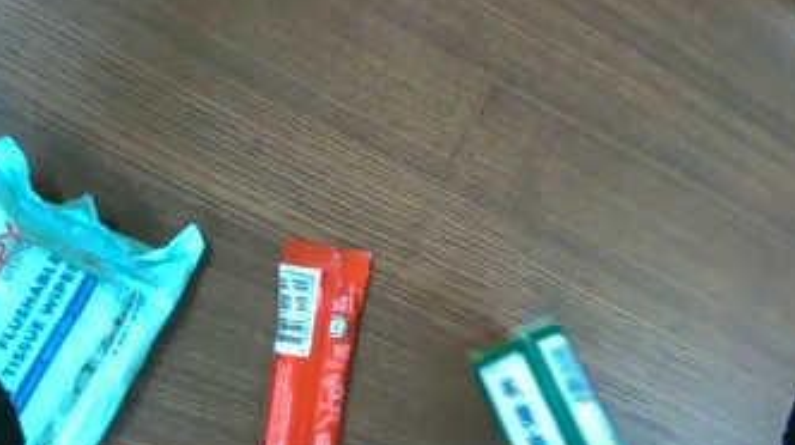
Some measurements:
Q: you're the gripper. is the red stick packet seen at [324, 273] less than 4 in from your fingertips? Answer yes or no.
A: no
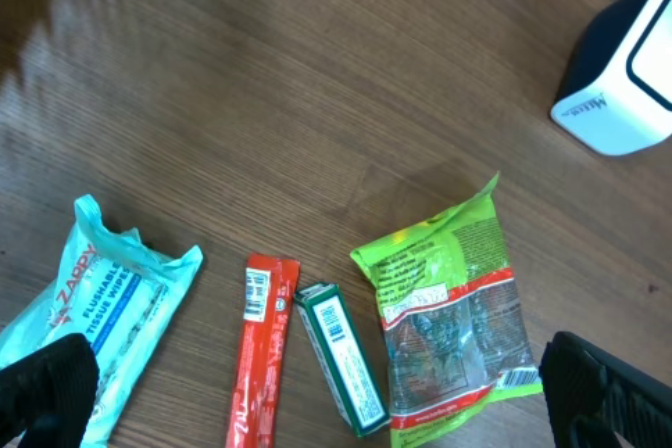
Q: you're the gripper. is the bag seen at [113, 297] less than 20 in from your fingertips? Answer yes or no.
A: yes
